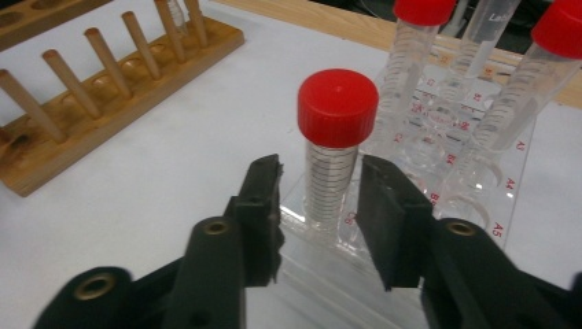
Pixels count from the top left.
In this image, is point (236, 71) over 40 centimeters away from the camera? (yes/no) no
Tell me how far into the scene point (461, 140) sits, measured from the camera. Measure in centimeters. 13.8 centimeters
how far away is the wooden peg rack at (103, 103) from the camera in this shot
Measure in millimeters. 249 millimeters
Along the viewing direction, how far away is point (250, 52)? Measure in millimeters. 312 millimeters
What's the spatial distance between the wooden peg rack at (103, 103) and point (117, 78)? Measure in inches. 1.1 inches
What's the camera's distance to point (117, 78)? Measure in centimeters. 23.6 centimeters
